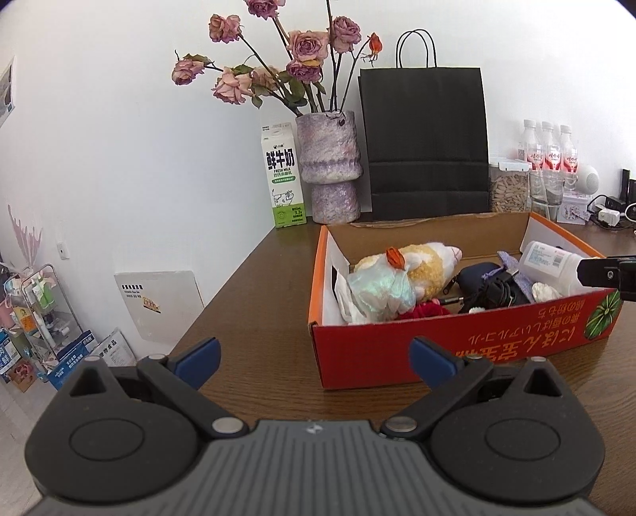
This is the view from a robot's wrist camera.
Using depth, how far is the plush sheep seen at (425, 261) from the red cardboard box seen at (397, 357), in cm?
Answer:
11.1
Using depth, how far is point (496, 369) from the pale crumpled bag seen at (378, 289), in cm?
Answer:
15.9
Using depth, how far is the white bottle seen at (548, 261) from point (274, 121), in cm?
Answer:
64.2
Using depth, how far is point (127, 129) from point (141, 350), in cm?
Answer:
96.7
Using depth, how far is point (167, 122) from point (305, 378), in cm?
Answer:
79.3
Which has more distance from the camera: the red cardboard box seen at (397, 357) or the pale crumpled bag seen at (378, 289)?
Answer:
pale crumpled bag
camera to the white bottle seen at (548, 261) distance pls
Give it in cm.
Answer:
23.1
